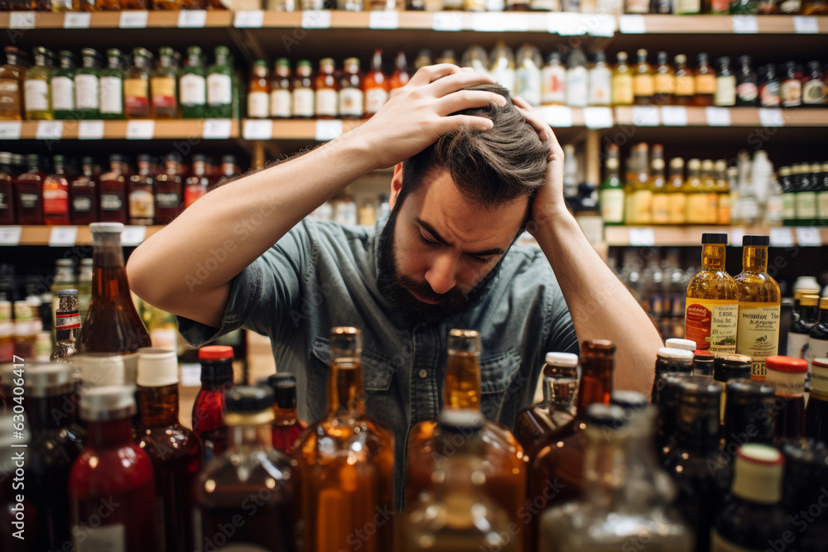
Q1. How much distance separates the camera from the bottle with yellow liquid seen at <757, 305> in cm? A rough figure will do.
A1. 76

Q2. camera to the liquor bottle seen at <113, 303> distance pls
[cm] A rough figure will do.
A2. 63

